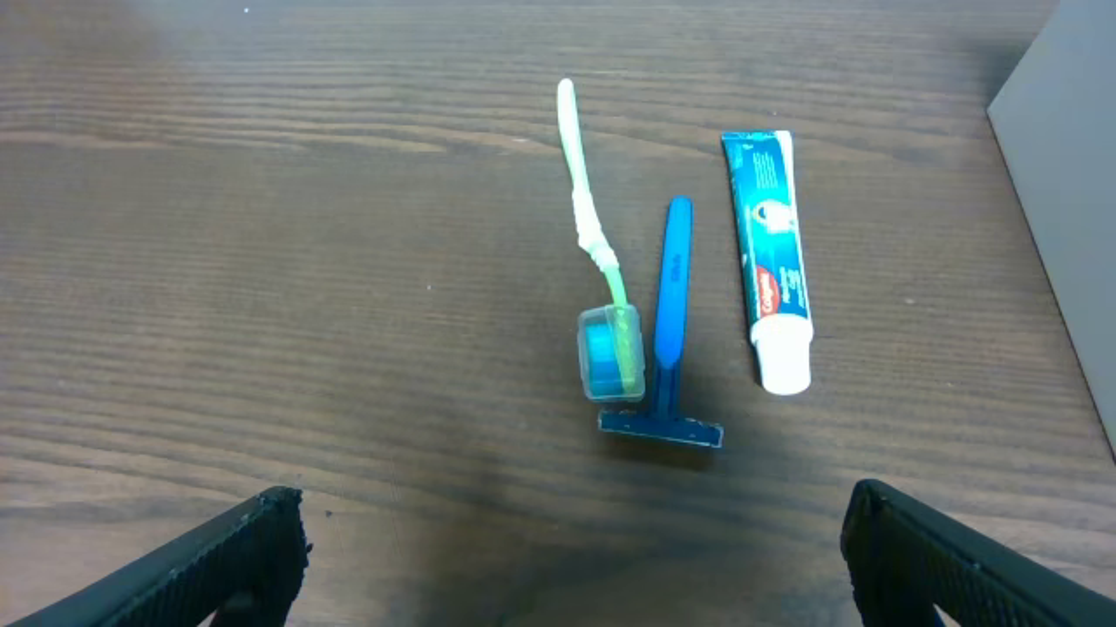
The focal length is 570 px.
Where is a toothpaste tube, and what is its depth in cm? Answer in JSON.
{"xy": [757, 148], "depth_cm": 25.6}
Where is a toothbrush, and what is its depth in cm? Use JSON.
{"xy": [590, 235], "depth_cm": 25.1}
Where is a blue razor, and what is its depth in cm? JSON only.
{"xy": [656, 424], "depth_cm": 19.5}
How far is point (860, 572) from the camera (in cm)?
9.0
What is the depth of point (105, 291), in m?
0.253
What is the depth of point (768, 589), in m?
0.173
